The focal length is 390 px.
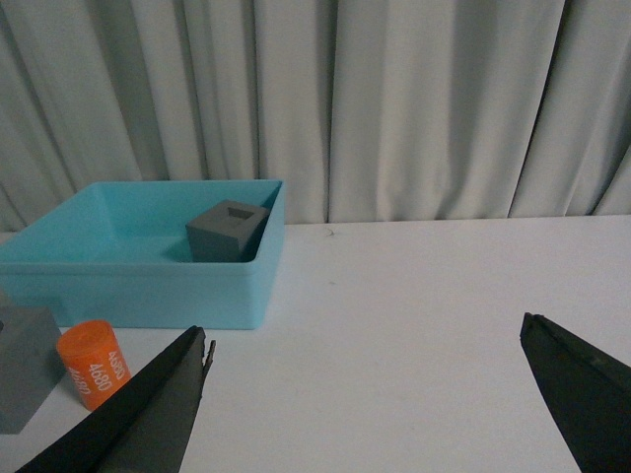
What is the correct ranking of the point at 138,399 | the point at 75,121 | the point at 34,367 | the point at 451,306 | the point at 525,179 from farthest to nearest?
the point at 525,179 → the point at 75,121 → the point at 451,306 → the point at 34,367 → the point at 138,399

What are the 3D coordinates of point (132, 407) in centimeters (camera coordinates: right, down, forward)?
(-3.3, 3.0, 7.1)

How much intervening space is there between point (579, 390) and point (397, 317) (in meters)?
0.421

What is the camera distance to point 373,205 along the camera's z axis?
2.253 feet

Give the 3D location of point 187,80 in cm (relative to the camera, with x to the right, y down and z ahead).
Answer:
(-18.8, -23.6, 57.2)

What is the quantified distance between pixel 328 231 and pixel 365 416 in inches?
14.17

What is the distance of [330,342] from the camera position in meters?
0.460

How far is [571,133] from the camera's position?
1.964 feet

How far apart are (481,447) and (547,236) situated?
1.412 feet

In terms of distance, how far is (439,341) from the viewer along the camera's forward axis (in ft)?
1.500

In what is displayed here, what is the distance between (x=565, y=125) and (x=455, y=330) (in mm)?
374

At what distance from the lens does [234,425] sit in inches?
14.64

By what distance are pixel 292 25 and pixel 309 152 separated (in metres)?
0.185

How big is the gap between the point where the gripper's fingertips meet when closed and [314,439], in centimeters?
30.2

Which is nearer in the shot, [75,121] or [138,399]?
[138,399]

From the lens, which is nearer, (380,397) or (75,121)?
(380,397)

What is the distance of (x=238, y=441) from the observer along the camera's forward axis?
0.357 m

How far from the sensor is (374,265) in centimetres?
59.2

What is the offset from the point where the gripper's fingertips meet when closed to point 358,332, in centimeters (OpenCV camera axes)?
(4.3, 8.8, 37.3)

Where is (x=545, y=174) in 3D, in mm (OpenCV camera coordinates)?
(381, -110, 647)

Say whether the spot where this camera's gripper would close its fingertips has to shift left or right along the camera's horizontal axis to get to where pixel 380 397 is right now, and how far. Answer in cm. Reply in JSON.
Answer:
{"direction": "right", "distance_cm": 5.6}

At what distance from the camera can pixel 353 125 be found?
0.596 metres

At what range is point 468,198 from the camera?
2.245ft

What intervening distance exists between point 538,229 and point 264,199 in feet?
1.542

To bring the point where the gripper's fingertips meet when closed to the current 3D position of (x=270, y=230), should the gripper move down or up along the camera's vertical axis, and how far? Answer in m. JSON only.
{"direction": "up", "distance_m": 0.037}

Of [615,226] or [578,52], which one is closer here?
[578,52]

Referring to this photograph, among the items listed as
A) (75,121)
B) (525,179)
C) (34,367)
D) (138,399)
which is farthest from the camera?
(525,179)
